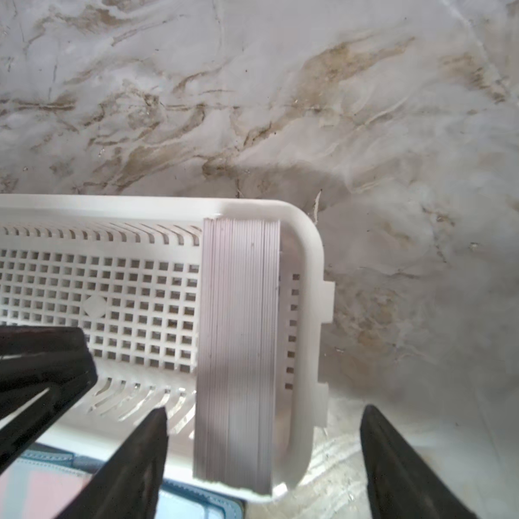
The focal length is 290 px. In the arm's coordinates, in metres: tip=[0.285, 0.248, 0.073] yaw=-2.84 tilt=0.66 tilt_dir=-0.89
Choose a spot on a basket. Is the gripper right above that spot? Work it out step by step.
Basket: pixel (80, 206)
Spot straight below the gripper: (260, 424)
Error right in the picture ≈ -0.092 m
Error up in the picture ≈ 0.079 m
Picture right, in the arm's axes = (cos(yaw), sin(yaw)) = (cos(-2.84), sin(-2.84)) = (-0.955, -0.297)
Picture up, in the arm's axes = (-sin(yaw), cos(yaw)) = (0.297, -0.955)
Move = error right × picture right + error up × picture up = -0.092 × (-0.955, -0.297) + 0.079 × (0.297, -0.955) = (0.111, -0.048) m
Goal = tip + move = (0.285, 0.248) + (0.111, -0.048) = (0.396, 0.200) m
Distance to move = √(0.111² + (-0.048)²) = 0.121 m
Lined up (within 0.02 m)? 0.121 ≥ 0.02, so no
